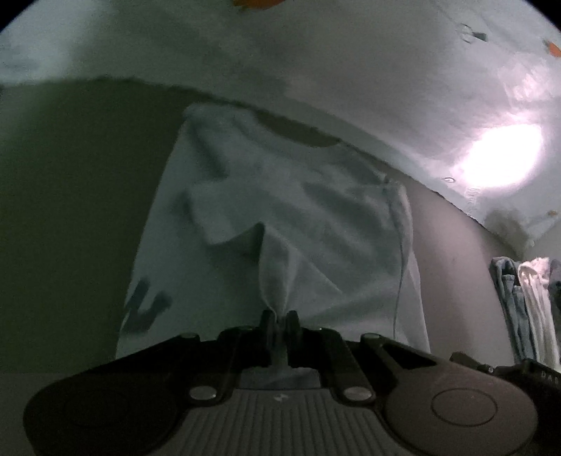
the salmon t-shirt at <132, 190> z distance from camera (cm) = No salmon t-shirt in view
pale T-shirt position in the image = <281, 196>
